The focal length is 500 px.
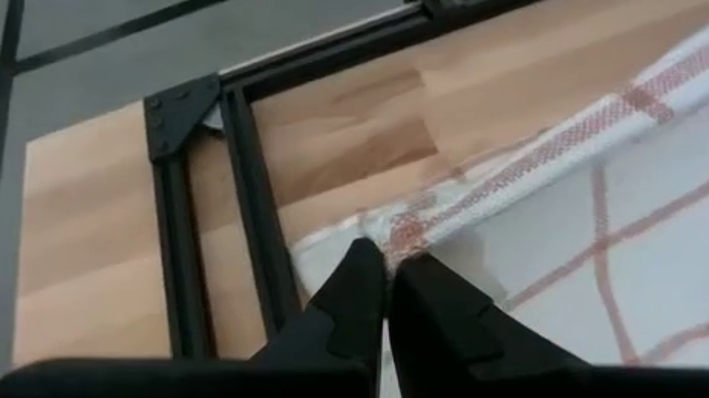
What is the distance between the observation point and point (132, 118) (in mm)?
400

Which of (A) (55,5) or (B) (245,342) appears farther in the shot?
(A) (55,5)

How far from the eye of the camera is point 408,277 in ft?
0.276

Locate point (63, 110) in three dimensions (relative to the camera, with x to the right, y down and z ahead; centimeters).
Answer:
(-87.5, -26.4, 141.5)

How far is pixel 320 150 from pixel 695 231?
0.235 m

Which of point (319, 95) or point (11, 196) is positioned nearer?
point (319, 95)

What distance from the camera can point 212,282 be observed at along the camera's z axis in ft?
1.077

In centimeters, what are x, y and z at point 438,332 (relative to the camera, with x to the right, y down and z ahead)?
(1.1, 1.8, 6.7)

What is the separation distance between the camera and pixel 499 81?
1.190 ft

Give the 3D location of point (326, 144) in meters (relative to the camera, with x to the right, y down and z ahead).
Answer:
(-0.021, -0.040, 0.360)

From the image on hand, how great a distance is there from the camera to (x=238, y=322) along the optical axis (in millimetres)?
313

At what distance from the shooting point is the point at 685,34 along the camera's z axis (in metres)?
0.358

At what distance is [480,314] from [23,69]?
6.153ft

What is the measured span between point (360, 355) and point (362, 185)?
283 mm

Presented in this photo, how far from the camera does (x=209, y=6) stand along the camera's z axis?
1.503m

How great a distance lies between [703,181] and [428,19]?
21.2 centimetres

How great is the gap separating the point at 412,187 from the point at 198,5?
1432 millimetres

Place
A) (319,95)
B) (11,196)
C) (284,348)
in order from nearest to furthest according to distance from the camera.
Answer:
1. (284,348)
2. (319,95)
3. (11,196)

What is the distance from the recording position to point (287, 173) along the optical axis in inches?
13.95

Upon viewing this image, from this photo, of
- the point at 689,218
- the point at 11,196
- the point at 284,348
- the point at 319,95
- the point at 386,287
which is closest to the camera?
the point at 284,348

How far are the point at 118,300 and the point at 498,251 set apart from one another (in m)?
0.245

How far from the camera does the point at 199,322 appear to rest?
11.87 inches

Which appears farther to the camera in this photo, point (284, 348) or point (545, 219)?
point (545, 219)
